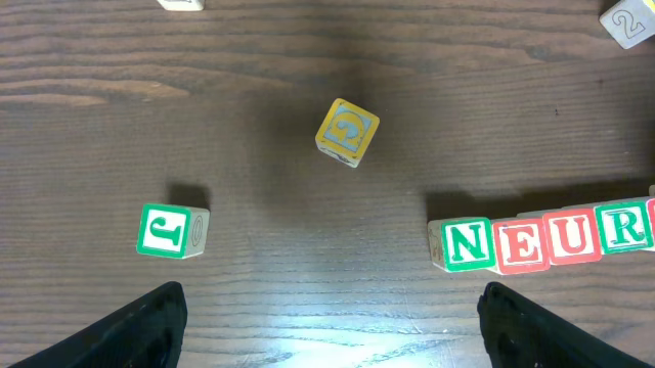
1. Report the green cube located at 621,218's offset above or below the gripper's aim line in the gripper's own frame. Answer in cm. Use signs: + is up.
-2.9
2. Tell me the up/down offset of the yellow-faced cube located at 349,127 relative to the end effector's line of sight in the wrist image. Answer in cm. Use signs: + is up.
1.5
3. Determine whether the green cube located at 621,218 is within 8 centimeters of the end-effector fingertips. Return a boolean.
False
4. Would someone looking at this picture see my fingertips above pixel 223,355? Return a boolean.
True
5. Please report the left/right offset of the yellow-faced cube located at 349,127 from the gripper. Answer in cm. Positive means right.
1.2
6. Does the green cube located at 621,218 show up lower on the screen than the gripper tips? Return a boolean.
False
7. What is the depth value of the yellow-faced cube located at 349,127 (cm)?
19.9
